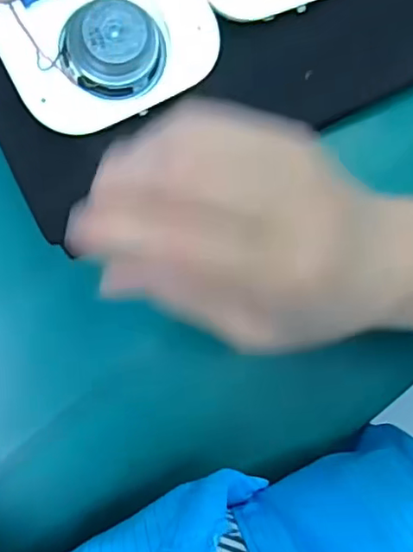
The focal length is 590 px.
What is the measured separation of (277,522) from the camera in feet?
0.85

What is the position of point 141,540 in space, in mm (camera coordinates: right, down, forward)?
(-28, 110, 239)

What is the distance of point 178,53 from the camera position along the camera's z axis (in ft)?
0.91

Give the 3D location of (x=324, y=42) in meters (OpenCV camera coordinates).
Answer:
(0.057, -0.116, 0.305)

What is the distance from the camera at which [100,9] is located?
0.26 meters

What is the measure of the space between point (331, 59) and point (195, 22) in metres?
0.07

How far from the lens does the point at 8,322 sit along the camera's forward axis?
0.32 metres

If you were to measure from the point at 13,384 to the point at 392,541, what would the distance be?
207mm

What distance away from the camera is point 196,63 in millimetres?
276

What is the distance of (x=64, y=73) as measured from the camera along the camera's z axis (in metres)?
0.26

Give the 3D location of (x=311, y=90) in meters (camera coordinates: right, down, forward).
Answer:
(0.051, -0.093, 0.306)

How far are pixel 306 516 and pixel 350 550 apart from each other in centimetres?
2.6

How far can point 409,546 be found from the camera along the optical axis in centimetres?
23.3

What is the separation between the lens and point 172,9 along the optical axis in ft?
0.91

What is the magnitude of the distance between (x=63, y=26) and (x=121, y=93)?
0.131 feet

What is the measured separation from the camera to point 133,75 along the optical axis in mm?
267
